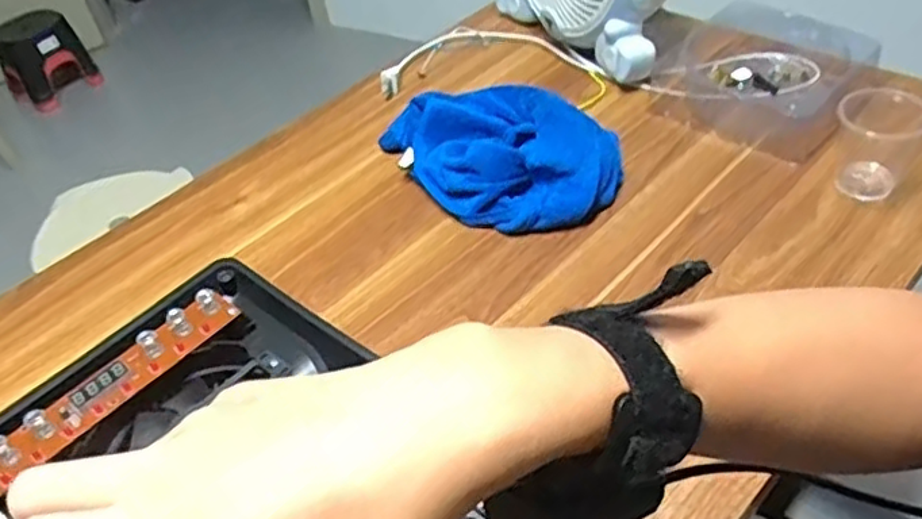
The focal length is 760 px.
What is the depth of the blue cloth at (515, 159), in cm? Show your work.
Opposite edges: (384, 151), (613, 131)
Actual span ≈ 21.8 cm
Span in the image = sqrt((613 - 384)^2 + (151 - 131)^2) = 230 px
Distance = focal length * actual span / span in the image = 760 * 21.8 / 230 = 72.0 cm
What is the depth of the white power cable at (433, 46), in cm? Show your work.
Opposite edges: (380, 89), (604, 72)
Actual span ≈ 26.4 cm
Span in the image = sqrt((604 - 380)^2 + (89 - 72)^2) = 225 px
Distance = focal length * actual span / span in the image = 760 * 26.4 / 225 = 89.2 cm
